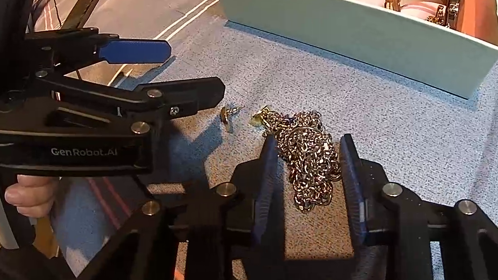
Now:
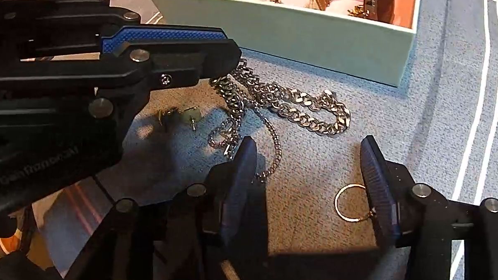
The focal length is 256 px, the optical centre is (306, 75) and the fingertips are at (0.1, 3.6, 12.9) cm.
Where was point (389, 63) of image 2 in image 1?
[468, 76]
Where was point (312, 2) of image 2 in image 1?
[388, 7]
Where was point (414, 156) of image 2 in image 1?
[486, 164]
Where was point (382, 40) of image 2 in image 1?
[469, 54]
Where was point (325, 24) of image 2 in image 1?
[415, 31]
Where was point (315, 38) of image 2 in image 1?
[400, 44]
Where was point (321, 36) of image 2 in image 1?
[407, 42]
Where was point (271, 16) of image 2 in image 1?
[355, 15]
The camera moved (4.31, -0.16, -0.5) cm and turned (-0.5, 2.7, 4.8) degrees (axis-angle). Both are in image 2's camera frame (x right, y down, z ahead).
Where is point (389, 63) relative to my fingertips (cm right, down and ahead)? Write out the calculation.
Same point in image 1: (468, 76)
Lens distortion: too large to triangulate
Depth ~ 13.5 cm
Right of the camera = (x - centre x) * depth / focal length = (389 - 306) * 13.5 / 256 = 4.4 cm
Down from the camera = (y - centre y) * depth / focal length = (63 - 75) * 13.5 / 256 = -0.6 cm
Offset = (right, down, depth) - fingertips = (4.4, -0.6, 13.5) - (0.1, 3.6, 12.9) = (4.3, -4.2, 0.6) cm
Would the fingertips close on that exact spot? no
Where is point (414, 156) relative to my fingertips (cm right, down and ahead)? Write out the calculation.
Same point in image 1: (486, 164)
Lens distortion: too large to triangulate
Depth ~ 12.3 cm
Right of the camera ~ 5.8 cm
Down from the camera ~ 4.3 cm
Offset = (right, down, depth) - fingertips = (5.8, 4.3, 12.3) - (0.1, 3.6, 12.9) = (5.7, 0.7, -0.6) cm
Would the fingertips close on that exact spot? no
